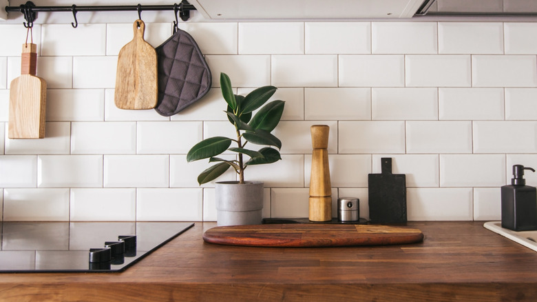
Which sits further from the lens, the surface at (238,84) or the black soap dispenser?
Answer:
the surface at (238,84)
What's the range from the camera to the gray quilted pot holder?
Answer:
approximately 1.38 m
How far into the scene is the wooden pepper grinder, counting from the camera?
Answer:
approximately 1.28 m
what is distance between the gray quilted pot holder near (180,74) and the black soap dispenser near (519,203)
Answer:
approximately 0.99 m
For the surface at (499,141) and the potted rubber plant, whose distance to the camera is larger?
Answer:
the surface at (499,141)
